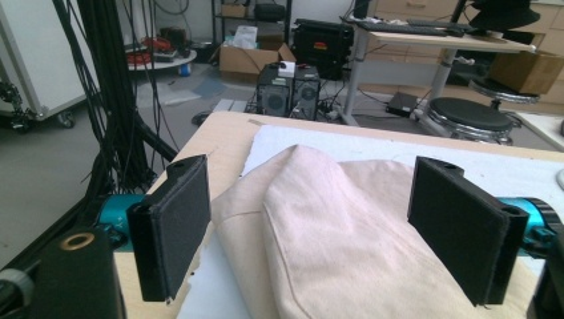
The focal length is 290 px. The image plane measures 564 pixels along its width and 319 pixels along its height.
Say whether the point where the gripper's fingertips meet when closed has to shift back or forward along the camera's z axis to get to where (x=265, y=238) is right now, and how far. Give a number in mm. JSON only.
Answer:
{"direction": "forward", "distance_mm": 68}

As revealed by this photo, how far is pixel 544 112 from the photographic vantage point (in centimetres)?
244.6

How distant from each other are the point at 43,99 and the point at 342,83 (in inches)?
87.28

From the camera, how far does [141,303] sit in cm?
20.8

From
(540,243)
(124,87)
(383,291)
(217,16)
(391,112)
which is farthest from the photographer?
(217,16)

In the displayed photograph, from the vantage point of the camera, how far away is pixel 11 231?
3.326 feet

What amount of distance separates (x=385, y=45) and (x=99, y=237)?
261.2 cm

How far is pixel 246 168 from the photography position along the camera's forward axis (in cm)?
33.4

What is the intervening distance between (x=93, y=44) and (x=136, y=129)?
321 mm

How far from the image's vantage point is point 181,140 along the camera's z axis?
1628mm

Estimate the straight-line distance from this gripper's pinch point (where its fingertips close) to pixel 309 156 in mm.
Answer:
140

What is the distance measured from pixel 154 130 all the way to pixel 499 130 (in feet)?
5.49

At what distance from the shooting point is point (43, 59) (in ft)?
4.73

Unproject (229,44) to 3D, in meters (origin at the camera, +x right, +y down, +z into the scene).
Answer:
(-0.442, -0.960, 2.408)

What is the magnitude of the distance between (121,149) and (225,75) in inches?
66.53

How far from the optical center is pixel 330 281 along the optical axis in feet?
0.56

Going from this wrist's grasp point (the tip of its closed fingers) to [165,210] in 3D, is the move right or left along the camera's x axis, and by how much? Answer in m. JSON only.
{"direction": "left", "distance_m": 0.038}

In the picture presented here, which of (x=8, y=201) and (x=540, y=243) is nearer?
(x=540, y=243)

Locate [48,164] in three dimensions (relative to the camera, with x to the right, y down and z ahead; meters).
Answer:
(-1.103, 0.023, 1.351)

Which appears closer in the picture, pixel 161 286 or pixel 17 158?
pixel 161 286

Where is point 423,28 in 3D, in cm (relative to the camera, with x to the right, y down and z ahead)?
(73.4, -68.0, 149.0)

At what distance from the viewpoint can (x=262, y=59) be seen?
7.750 ft

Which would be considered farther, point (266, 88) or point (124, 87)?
point (266, 88)

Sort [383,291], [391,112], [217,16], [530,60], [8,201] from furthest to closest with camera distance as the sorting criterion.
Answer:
[217,16], [391,112], [530,60], [8,201], [383,291]

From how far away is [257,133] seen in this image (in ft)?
1.35

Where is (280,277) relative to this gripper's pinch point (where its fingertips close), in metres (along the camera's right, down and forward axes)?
(-0.011, 0.058, 0.047)

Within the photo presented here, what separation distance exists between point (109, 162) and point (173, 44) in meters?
1.95
